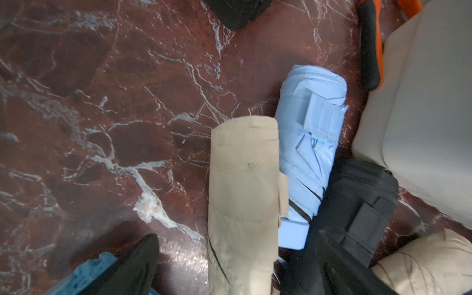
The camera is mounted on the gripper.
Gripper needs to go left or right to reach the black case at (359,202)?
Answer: right
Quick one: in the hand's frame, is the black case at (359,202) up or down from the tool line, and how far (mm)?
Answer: down 21
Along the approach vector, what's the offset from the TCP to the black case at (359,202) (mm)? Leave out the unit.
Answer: 50
